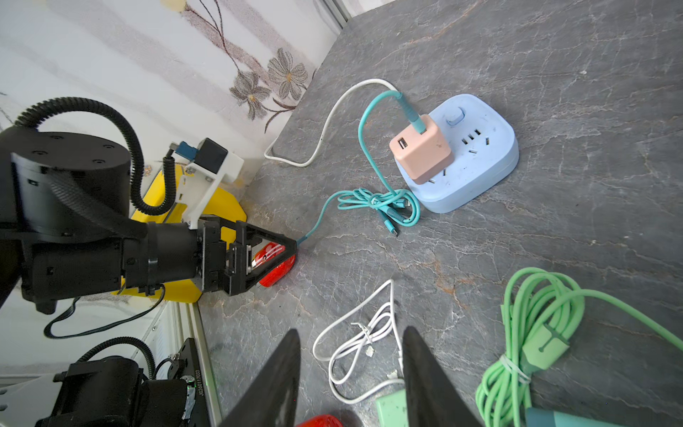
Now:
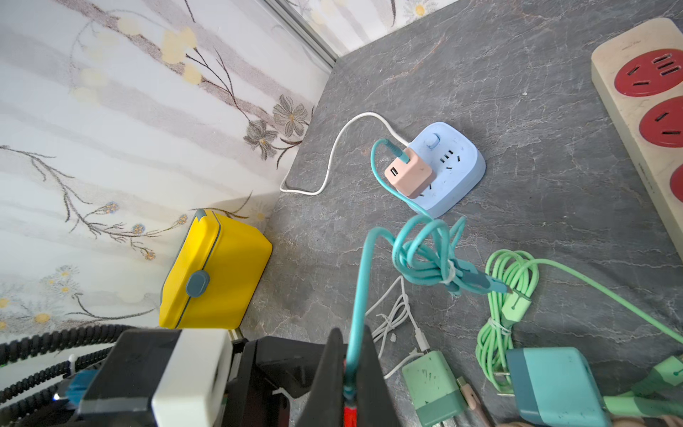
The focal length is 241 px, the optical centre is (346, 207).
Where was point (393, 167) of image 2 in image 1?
[402, 137]
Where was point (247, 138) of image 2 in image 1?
[233, 90]
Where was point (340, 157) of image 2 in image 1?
[337, 127]
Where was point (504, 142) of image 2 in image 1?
[548, 131]
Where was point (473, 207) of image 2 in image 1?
[495, 207]
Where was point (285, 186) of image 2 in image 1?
[271, 152]
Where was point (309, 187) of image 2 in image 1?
[296, 157]
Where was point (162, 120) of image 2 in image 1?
[130, 46]
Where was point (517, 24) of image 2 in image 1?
out of view
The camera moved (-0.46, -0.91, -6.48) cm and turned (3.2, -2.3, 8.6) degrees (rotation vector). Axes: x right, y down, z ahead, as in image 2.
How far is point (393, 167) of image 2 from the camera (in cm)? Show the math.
In image 1: (402, 137)
Lens distortion: small
Without the rotation = (402, 137) rotated by (-3.2, 2.3, -8.6) degrees = (401, 143)
Parallax in y = 143 - 167 = -24 px
Pixels from centre = 143 - 207 = -64 px
Depth = (focal length * move down - pixels from centre * move ahead) / parallax = (241 * (-0.91) - (-64) * (-6.48)) / (-24) = (-219.31 - 414.72) / (-24) = -634.03 / (-24) = 26.4 cm
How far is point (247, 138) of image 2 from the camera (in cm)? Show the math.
In image 1: (233, 90)
Lens distortion: small, but non-square pixels can throw off triangulation
Depth by eye ~ 65.0 cm
